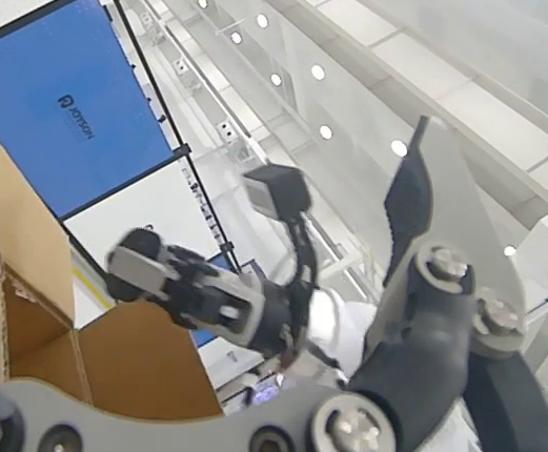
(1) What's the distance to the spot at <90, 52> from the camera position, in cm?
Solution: 255.4
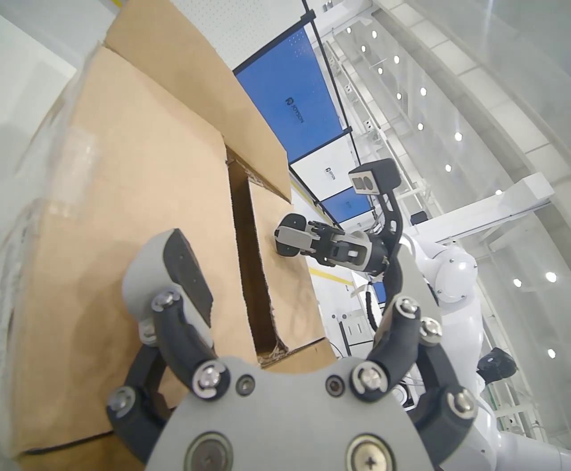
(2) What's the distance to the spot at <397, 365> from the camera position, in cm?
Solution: 6.4
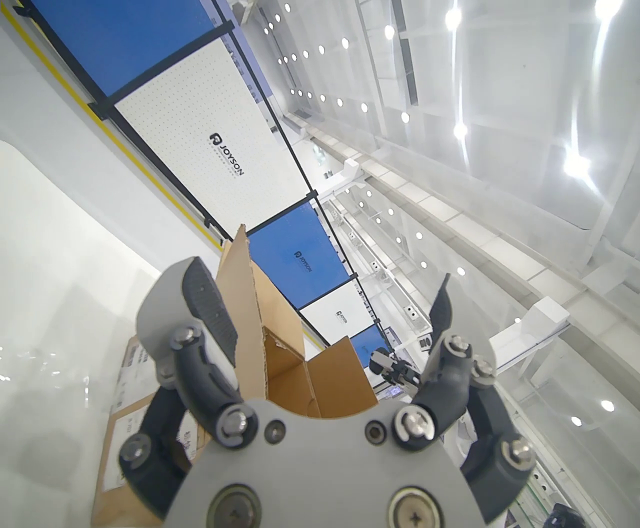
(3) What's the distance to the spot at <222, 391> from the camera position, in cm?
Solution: 7.0
